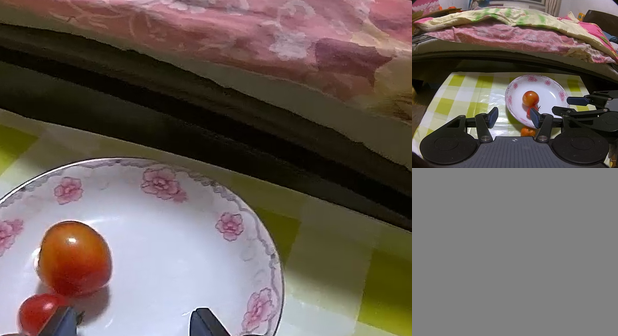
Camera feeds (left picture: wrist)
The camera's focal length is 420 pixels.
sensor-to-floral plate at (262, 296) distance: 22.3 cm
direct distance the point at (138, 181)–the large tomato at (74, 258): 8.9 cm
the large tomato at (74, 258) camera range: 20.8 cm
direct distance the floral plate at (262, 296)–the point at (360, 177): 11.2 cm
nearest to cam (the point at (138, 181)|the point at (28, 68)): the point at (138, 181)
